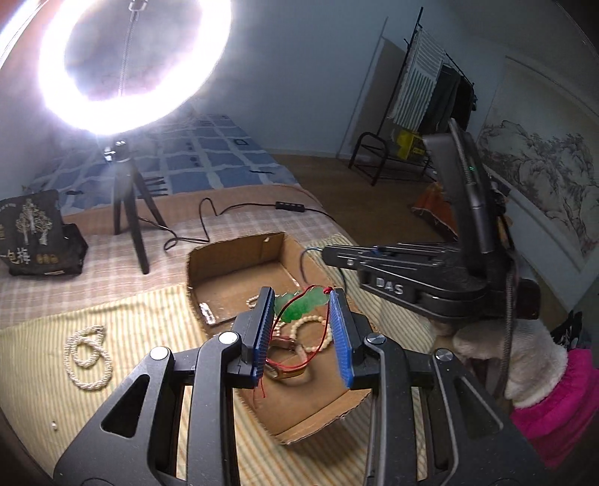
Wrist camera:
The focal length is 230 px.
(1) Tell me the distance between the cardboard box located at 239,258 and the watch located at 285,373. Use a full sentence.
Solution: The vector from the cardboard box located at 239,258 to the watch located at 285,373 has a length of 18.8 centimetres.
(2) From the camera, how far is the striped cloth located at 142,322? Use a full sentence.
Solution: The z-distance from the camera to the striped cloth located at 142,322 is 24.0 centimetres.
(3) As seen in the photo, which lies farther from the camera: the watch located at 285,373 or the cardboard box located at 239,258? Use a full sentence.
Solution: Between the watch located at 285,373 and the cardboard box located at 239,258, the more distant from the lens is the cardboard box.
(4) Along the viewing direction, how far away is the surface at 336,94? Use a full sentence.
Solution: The range from the camera to the surface at 336,94 is 169.0 centimetres.
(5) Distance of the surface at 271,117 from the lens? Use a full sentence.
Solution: Relative to the camera, the surface at 271,117 sits at a depth of 159.7 centimetres.
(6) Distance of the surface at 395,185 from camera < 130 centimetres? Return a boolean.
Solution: false
